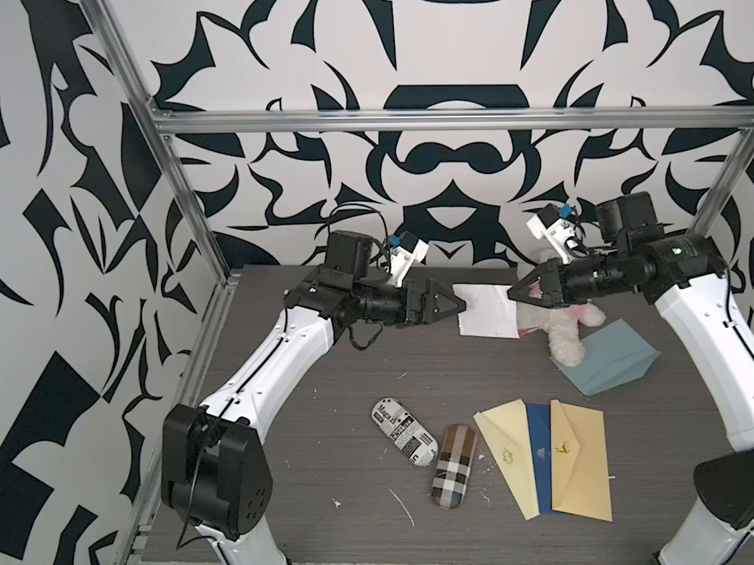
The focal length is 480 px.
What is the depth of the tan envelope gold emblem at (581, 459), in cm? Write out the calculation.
Edges: (581, 406), (581, 512)
Actual size ≈ 20.6 cm
Apparent size = 512 - 406 = 106 px
Distance from the camera = focal length * actual size / apparent size = 480 * 20.6 / 106 = 93.3 cm
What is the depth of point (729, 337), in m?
0.492
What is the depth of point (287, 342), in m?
0.553
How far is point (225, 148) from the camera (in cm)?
99.4
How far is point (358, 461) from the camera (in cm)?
91.7
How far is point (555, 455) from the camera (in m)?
0.901
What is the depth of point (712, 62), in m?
0.872
